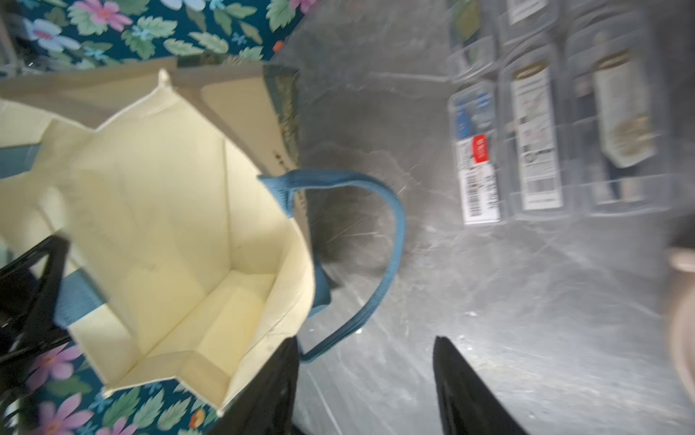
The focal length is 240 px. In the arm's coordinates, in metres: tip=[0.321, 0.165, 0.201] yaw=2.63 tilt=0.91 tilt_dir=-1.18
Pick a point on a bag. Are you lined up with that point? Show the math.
Bag: at (165, 177)
Spot straight below the gripper: (501, 279)
Gap right in the image ~ -0.272 m
Gap up in the image ~ 0.095 m
Image right, in the arm's axes = (cos(yaw), sin(yaw)) = (cos(2.63), sin(2.63)) = (-0.872, 0.490)
Image up, in the arm's axes = (-sin(yaw), cos(yaw)) = (-0.490, -0.872)
Move = gap right * image right + gap up * image up = -0.272 * (-0.872, 0.490) + 0.095 * (-0.490, -0.872) = (0.191, -0.216) m
Target = tip + move = (0.321, 0.165) + (0.191, -0.216) = (0.512, -0.051) m
Length of the move = sqrt(0.191**2 + (-0.216)**2) = 0.288 m
Lined up (within 0.02 m)? 0.288 >= 0.02, so no
